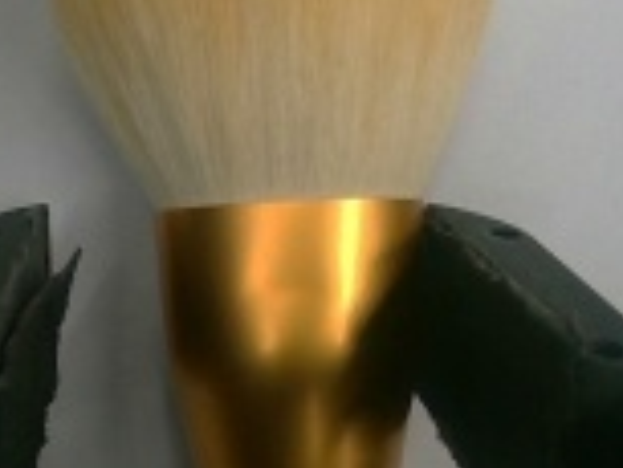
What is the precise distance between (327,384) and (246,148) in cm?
2.5

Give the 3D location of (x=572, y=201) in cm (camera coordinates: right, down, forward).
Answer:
(3.4, -0.4, 12.6)

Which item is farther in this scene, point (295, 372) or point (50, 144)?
point (50, 144)

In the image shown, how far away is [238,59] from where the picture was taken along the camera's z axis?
0.088 meters

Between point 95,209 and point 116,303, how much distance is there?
0.012 meters

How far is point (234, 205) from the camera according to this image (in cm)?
9.2

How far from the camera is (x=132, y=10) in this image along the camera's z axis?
8.7cm

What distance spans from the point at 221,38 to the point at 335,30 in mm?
11

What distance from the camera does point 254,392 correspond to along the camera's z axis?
9.4 centimetres

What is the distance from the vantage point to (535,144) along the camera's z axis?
125 millimetres

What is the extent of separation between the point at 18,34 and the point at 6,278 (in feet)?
0.149

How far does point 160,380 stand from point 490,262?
0.160 ft

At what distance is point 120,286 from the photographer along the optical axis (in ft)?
0.369

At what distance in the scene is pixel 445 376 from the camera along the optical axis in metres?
0.089

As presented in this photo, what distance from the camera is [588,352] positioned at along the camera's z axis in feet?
0.233

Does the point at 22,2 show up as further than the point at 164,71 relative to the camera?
Yes

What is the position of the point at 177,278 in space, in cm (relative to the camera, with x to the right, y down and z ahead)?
(-1.3, 0.4, 8.5)

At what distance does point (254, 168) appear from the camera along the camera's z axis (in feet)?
0.300

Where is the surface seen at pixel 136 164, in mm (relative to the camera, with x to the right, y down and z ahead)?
(-19, -7, 93)

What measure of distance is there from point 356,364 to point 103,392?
0.134 ft
